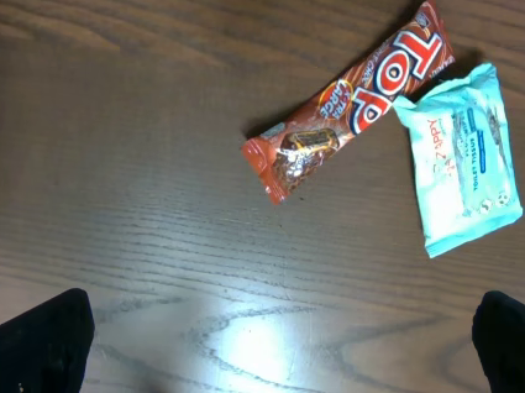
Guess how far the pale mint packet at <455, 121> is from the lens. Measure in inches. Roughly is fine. The pale mint packet at <455, 121> sits about 11 in away.
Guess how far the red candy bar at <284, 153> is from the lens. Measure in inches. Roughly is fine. The red candy bar at <284, 153> sits about 11 in away.
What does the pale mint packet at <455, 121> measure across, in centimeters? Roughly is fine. Around 7 cm across.
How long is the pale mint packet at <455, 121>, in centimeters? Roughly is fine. Best guess, 12 cm.
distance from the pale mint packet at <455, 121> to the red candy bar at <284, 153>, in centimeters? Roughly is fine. The distance is about 12 cm.
